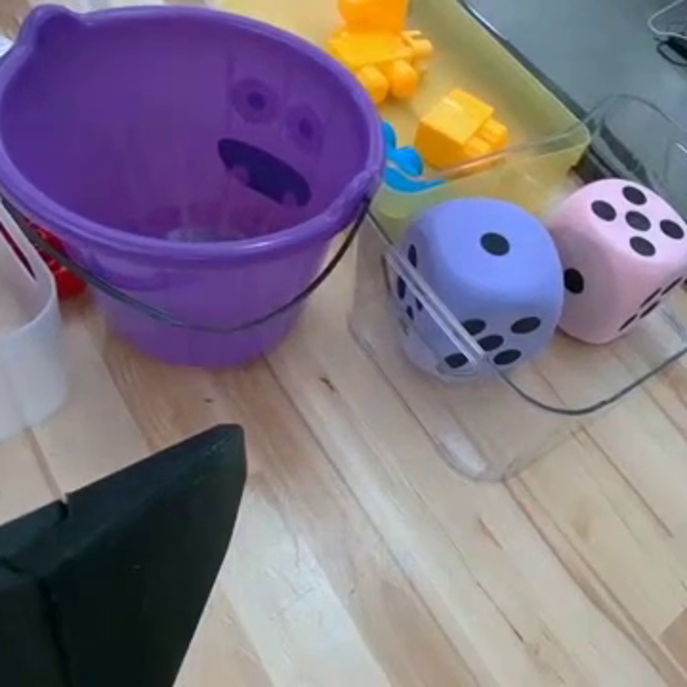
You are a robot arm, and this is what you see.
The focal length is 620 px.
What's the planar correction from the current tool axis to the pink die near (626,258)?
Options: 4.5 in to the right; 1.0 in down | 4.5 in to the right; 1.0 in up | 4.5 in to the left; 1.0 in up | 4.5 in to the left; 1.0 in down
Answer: 4.5 in to the right; 1.0 in down
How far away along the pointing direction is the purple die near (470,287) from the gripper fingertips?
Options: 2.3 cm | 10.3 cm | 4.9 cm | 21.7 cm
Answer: 21.7 cm
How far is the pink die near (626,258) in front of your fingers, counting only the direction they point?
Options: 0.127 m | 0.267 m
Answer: 0.267 m
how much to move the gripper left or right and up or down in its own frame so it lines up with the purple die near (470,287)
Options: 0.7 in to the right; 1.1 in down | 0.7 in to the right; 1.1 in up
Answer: 0.7 in to the right; 1.1 in down
